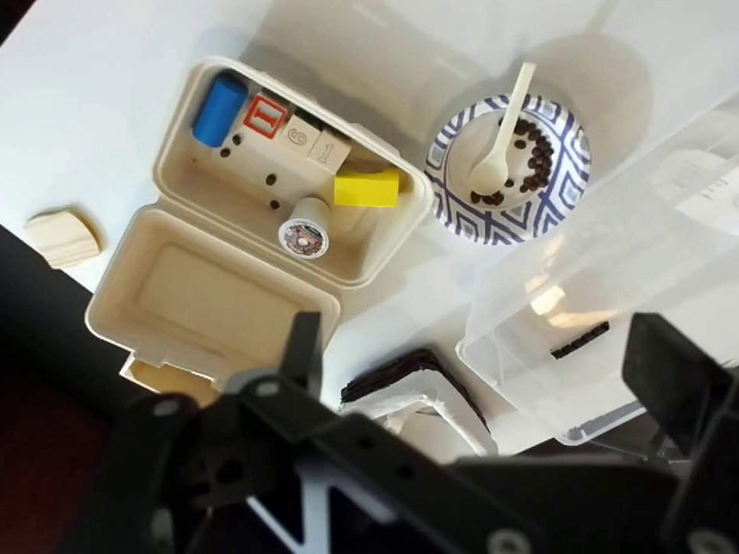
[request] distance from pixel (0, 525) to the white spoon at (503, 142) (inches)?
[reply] 41.9 in
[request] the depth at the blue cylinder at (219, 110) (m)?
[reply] 0.504 m
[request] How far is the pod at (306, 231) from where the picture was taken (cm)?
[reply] 54.3 cm
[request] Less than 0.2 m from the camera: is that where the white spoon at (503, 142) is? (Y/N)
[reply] N
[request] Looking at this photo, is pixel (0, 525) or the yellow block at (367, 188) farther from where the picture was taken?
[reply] pixel (0, 525)
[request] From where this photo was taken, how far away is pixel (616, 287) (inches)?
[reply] 24.7 in
